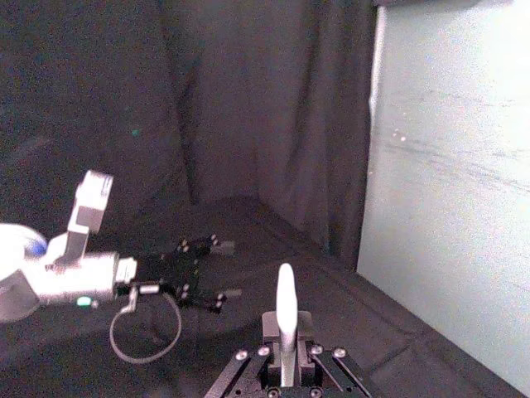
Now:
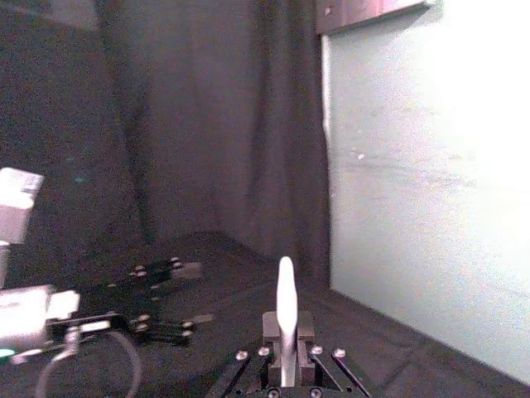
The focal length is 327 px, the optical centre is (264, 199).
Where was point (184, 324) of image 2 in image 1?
[218, 296]
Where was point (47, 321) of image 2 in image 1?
[115, 283]
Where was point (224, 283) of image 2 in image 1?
[256, 252]
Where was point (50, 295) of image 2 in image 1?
[117, 262]
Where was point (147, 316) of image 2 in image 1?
[189, 286]
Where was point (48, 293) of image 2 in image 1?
[116, 260]
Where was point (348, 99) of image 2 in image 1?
[398, 78]
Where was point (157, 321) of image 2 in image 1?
[196, 292]
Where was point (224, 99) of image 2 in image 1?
[271, 71]
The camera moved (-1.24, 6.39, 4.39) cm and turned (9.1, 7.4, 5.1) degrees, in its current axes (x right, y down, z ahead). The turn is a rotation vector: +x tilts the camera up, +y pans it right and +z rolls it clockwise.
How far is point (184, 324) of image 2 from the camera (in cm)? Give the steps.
Same point in image 1: (218, 296)
Lens distortion: small
Without the rotation = (218, 296) rotated by (-9.1, -7.4, -5.1) degrees = (182, 366)
Shift in y = 366 − 324 = 42 px
Pixels from centre = 366 − 199 = 167 px
Depth = (focal length × move down − pixels from centre × move ahead) ÷ shift = (327 × 6.39 − 167 × 4.39) ÷ 42 = (2089.53 − 733.13) ÷ 42 = 1356.4 ÷ 42 = 32.3 cm
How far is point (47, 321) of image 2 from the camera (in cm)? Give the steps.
Same point in image 1: (115, 283)
Lens distortion: small
Without the rotation = (115, 283) rotated by (-9.1, -7.4, -5.1) degrees = (61, 367)
Shift in y = 367 − 321 = 46 px
Pixels from centre = 367 − 199 = 168 px
Depth = (focal length × move down − pixels from centre × move ahead) ÷ shift = (327 × 6.39 − 168 × 4.39) ÷ 46 = (2089.53 − 737.52) ÷ 46 = 1352.01 ÷ 46 = 29.4 cm
